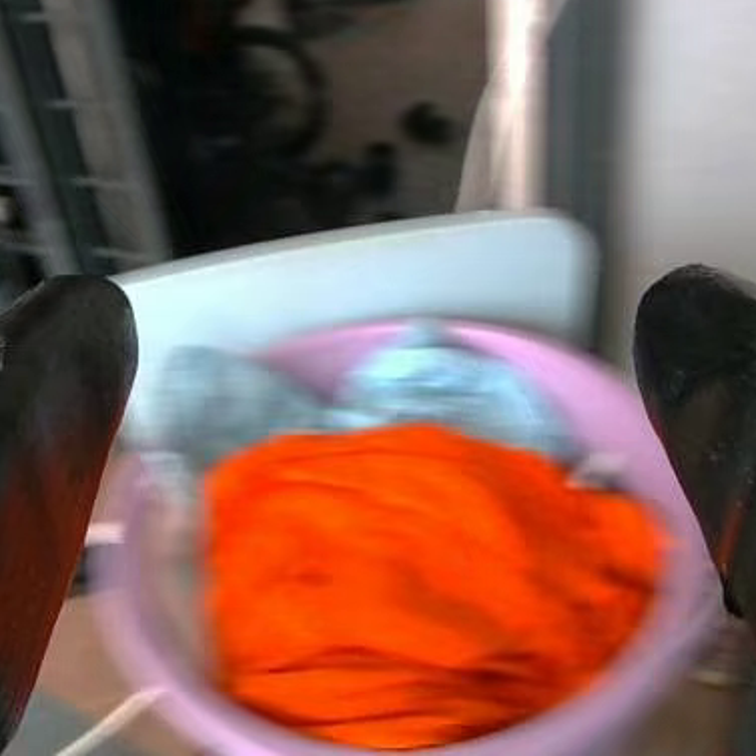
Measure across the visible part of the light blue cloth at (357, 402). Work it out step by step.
Physical size ≈ 25.0 cm
Edge pixels: (149, 419), (535, 389)
Apparent size = √((535 - 149)² + (419 - 389)²) = 387 px
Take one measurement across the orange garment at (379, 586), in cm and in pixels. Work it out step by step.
Physical size ≈ 23.6 cm
Edge pixels: (209, 586), (654, 586)
Apparent size = 654 - 209 = 445 px
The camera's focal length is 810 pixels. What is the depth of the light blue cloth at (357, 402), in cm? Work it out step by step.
Depth = focal length · physical size / apparent size = 810 · 25.0 / 387 = 52.3 cm
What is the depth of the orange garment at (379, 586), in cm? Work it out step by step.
Depth = focal length · physical size / apparent size = 810 · 23.6 / 445 = 43.0 cm
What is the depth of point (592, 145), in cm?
86.4
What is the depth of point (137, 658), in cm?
40.7
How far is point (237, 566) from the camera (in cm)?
44.6
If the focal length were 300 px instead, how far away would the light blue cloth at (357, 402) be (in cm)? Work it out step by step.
Depth = focal length · physical size / apparent size = 300 · 25.0 / 387 = 19.4 cm
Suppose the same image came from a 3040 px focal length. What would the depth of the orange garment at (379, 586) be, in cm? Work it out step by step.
Depth = focal length · physical size / apparent size = 3040 · 23.6 / 445 = 161.2 cm
